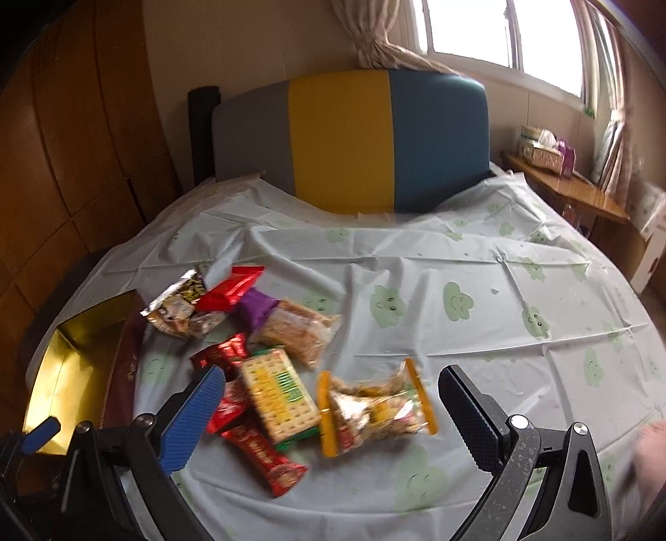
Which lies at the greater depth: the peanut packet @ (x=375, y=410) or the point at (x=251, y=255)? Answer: the point at (x=251, y=255)
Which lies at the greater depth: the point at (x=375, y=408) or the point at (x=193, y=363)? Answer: the point at (x=193, y=363)
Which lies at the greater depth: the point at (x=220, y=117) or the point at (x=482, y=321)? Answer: the point at (x=220, y=117)
